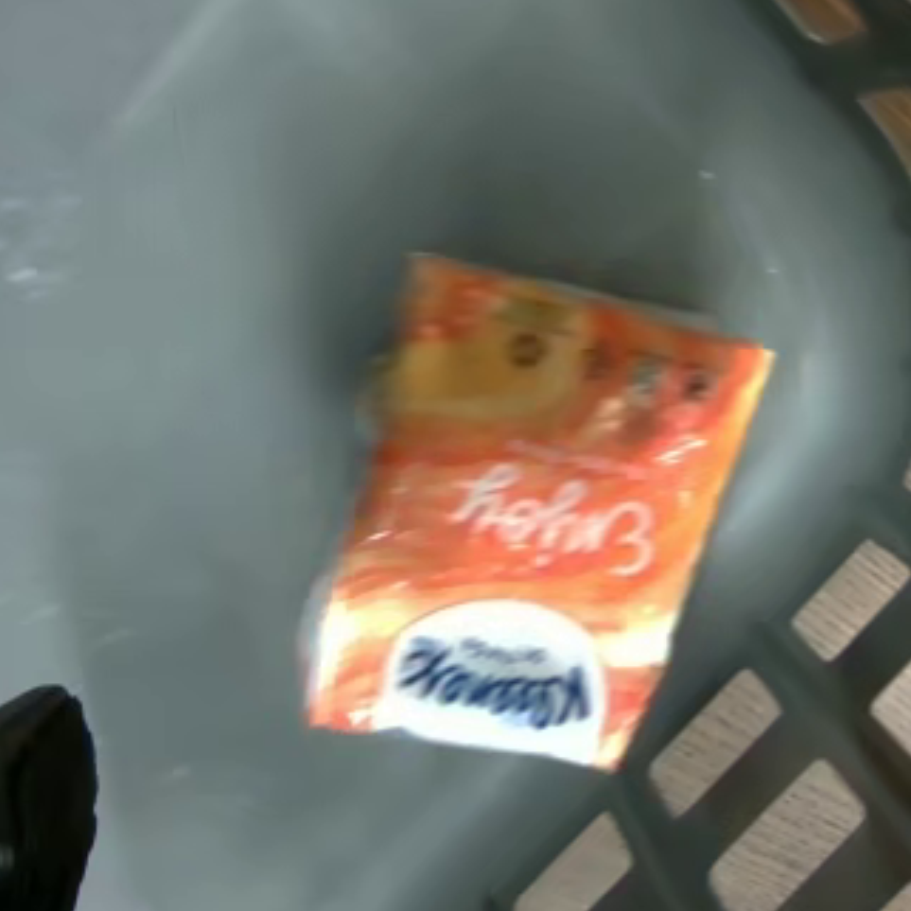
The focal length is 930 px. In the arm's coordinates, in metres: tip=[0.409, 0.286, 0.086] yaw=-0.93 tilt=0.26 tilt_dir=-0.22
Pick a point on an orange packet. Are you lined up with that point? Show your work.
Orange packet: pixel (566, 404)
Spot straight below the gripper: (477, 563)
Error right in the picture ≈ 0.013 m
Error up in the picture ≈ 0.024 m
Picture right, in the arm's axes = (cos(yaw), sin(yaw)) = (cos(-0.93), sin(-0.93)) = (0.598, -0.802)
Picture up, in the arm's axes = (-sin(yaw), cos(yaw)) = (0.802, 0.598)
Move = error right × picture right + error up × picture up = 0.013 × (0.598, -0.802) + 0.024 × (0.802, 0.598) = (0.027, 0.004) m
Target = tip + move = (0.409, 0.286) + (0.027, 0.004) = (0.436, 0.290) m
Length of the move = √(0.027² + 0.004²) = 0.027 m
Lined up (within 0.02 m)? 0.027 ≥ 0.02, so no
